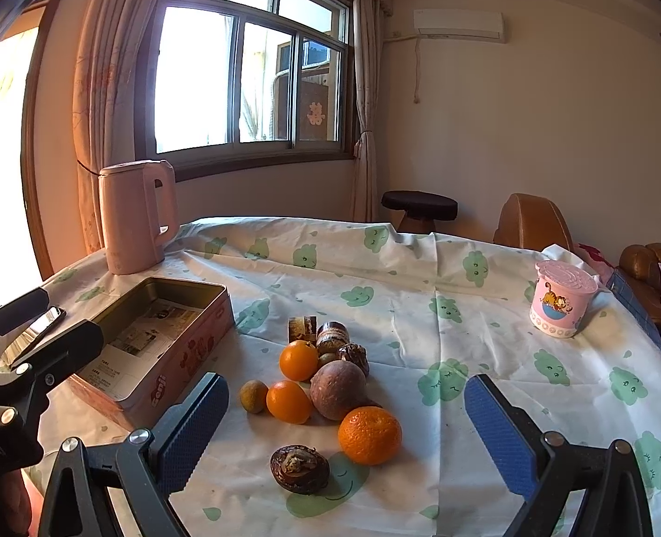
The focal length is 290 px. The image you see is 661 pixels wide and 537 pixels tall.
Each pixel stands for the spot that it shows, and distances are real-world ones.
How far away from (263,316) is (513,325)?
33.7cm

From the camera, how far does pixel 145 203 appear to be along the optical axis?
1.518 ft

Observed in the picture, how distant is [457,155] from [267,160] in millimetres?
1571

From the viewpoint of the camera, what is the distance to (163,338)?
30.2cm

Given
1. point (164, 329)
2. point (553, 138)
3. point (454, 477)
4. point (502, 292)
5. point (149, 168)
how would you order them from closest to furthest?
1. point (454, 477)
2. point (164, 329)
3. point (502, 292)
4. point (149, 168)
5. point (553, 138)

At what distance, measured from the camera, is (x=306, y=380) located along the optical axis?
10.05 inches

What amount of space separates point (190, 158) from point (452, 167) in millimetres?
2007

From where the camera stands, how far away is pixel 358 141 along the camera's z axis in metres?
2.270

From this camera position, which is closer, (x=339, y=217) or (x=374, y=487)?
(x=374, y=487)

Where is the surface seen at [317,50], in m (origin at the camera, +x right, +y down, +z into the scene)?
(-0.129, -1.755, 1.804)

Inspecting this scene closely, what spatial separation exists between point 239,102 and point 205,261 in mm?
1319

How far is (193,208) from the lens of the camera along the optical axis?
1.301 m

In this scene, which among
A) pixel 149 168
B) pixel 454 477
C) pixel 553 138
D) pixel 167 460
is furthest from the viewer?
pixel 553 138

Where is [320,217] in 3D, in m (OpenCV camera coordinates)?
(-0.082, -0.388, 2.173)

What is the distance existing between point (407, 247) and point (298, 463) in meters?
0.373

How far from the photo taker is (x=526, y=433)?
0.058 m

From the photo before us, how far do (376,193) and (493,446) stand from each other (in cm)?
248.7

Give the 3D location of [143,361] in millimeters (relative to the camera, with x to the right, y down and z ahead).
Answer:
(-213, 99, 260)

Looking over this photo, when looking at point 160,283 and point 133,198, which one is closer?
point 160,283

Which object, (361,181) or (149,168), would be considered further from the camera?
(361,181)

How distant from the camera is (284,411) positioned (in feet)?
0.665

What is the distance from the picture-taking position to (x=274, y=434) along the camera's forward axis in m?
0.199

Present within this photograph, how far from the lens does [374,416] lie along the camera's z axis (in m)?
0.182
